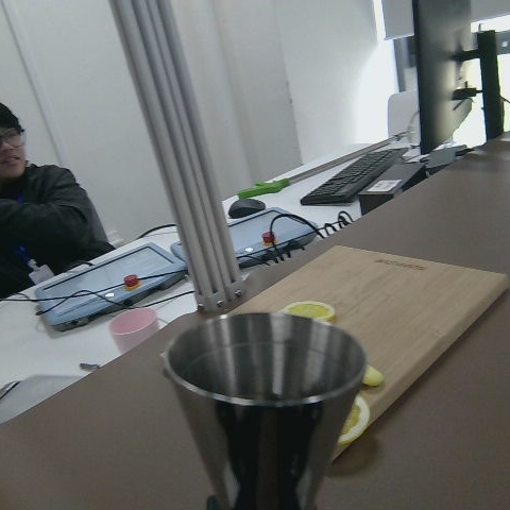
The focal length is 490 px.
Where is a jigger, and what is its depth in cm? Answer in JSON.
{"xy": [268, 383], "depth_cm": 13.1}
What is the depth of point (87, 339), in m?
0.900
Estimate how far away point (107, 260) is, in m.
1.160
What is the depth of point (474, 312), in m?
0.511
